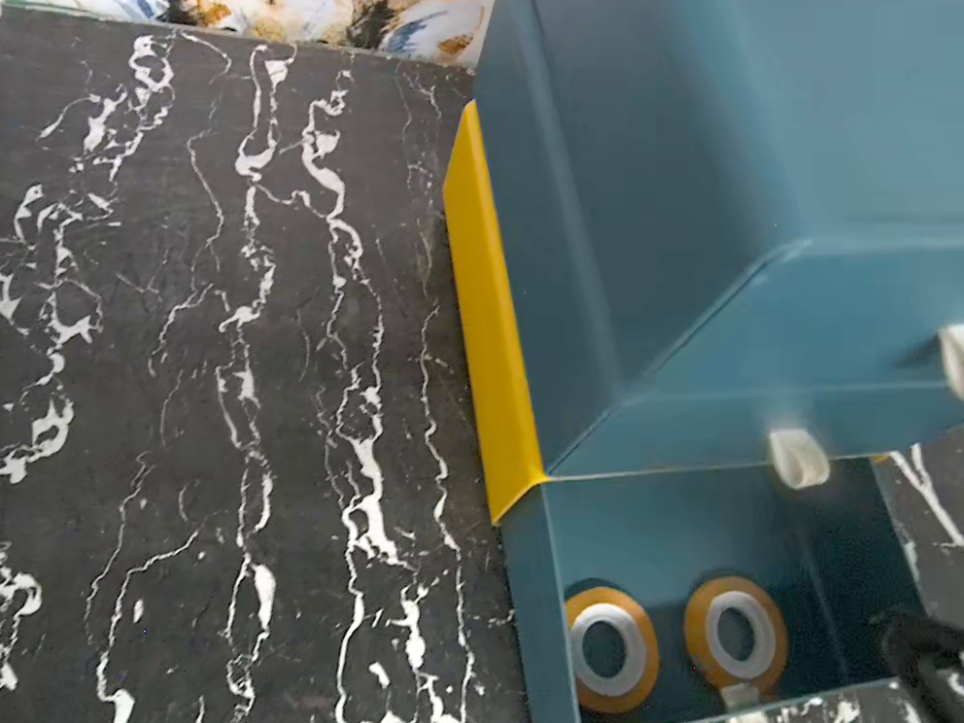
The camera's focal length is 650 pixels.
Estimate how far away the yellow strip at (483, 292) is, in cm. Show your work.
Actual size ≈ 19.4 cm
Edges: (457, 132), (518, 498)
Size in the image = √((518 − 457)² + (498 − 132)²) = 371 px
Depth = focal length × actual size ÷ size in the image = 650 × 19.4 ÷ 371 = 34.0 cm
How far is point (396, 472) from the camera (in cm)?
33.8
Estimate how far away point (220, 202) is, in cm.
37.5
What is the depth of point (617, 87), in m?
0.198
